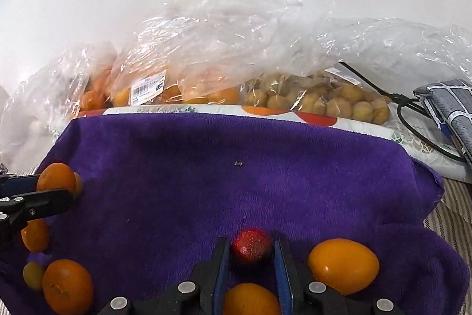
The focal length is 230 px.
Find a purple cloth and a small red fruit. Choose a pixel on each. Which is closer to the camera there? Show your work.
Purple cloth: at (166, 188), depth ≈ 16.7 cm
Small red fruit: at (253, 246), depth ≈ 11.4 cm
Compare the depths: 11.4 < 16.7
Closer to the camera: small red fruit
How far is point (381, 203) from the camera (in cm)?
13.0
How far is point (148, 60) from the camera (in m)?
0.22
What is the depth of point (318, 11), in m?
0.16
